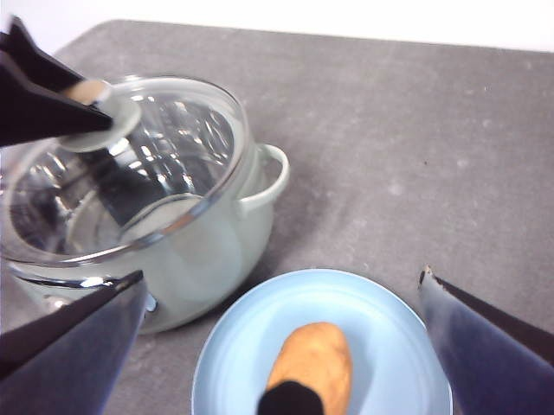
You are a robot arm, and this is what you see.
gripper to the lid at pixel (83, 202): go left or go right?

left

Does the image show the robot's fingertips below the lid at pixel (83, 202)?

yes

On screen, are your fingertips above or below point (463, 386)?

above

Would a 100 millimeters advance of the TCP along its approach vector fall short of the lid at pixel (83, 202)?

yes

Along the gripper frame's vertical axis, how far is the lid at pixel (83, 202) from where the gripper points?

down 75 millimeters

